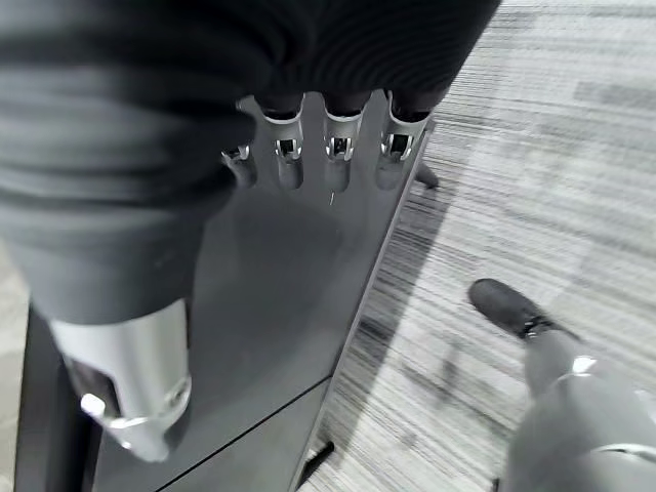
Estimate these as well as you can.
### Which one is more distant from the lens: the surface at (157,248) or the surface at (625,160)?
the surface at (625,160)

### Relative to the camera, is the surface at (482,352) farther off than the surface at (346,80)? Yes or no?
yes

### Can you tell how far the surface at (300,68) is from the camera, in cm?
7.1 centimeters

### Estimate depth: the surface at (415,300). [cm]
66.0 centimeters

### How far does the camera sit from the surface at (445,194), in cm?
62.9 centimeters

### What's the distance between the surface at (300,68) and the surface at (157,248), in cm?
4.9 centimeters

